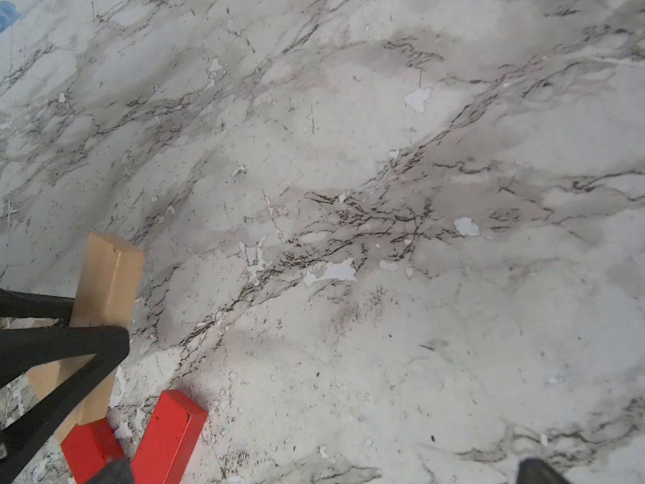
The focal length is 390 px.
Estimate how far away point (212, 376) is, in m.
0.249
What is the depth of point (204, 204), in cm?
28.1
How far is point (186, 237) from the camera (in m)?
0.281
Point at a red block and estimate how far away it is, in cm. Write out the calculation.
Pixel: (174, 429)
Edge pixels: (140, 442), (187, 463)
Size in the image = √((187 − 140)² + (463 − 442)²) = 51 px
Physical size ≈ 3.2 cm
Distance from the camera = focal length × physical size ÷ size in the image = 390 × 3.2 ÷ 51 = 24.5 cm
